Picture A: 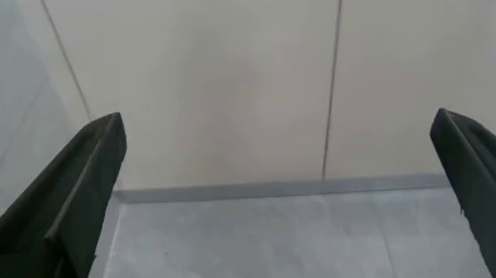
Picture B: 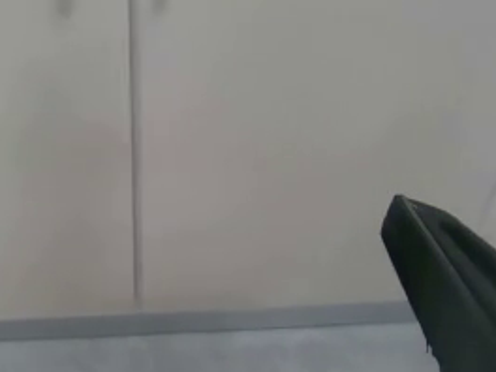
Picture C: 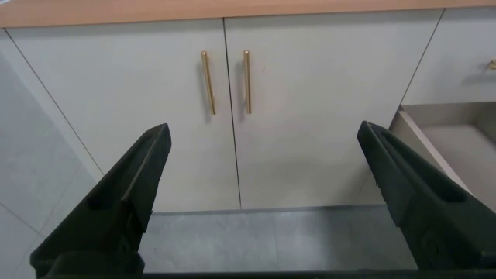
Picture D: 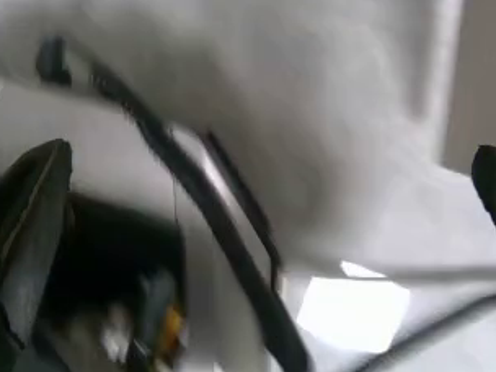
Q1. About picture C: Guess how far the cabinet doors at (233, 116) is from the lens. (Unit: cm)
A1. 59.8 centimetres.

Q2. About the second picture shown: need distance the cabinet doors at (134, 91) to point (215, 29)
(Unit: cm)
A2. 9.1 centimetres.

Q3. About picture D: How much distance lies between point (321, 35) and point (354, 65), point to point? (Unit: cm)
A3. 6.0 centimetres.

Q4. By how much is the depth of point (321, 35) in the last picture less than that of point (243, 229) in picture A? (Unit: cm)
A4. 13.4 centimetres.

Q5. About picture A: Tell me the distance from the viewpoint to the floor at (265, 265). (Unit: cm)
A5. 79.3 centimetres.

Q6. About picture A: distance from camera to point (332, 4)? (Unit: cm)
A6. 55.8 centimetres.

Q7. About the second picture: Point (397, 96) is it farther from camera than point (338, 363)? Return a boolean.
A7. False

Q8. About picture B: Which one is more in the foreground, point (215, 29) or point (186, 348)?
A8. Point (215, 29).

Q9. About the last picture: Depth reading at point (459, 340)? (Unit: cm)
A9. 78.2 centimetres.

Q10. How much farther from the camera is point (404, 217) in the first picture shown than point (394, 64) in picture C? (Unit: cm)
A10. 33.2 centimetres.

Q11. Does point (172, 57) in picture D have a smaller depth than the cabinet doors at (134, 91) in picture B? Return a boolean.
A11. False

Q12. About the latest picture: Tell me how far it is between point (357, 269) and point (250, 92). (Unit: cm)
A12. 29.6 centimetres.

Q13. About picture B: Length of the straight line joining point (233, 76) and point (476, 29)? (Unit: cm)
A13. 22.1 centimetres.

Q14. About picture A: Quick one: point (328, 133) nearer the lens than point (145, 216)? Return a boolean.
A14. True

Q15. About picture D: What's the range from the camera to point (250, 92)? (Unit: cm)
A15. 73.7 centimetres.

